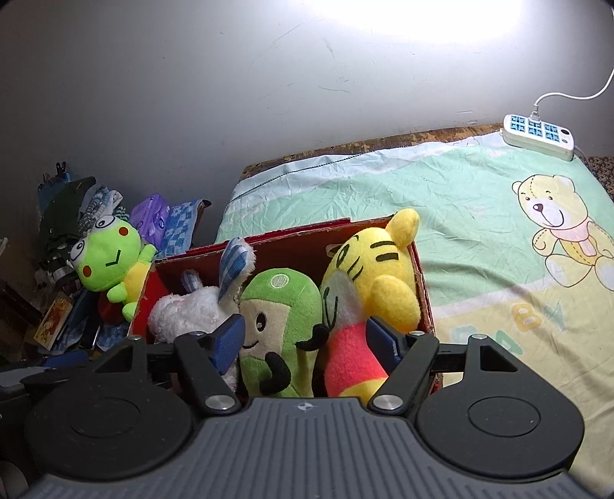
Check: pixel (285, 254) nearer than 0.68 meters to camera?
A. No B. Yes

B

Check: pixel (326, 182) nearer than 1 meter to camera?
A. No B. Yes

B

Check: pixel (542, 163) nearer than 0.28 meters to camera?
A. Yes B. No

B

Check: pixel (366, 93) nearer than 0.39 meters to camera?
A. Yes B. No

B

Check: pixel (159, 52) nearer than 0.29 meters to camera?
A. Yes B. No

B

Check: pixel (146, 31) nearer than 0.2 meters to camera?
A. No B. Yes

A

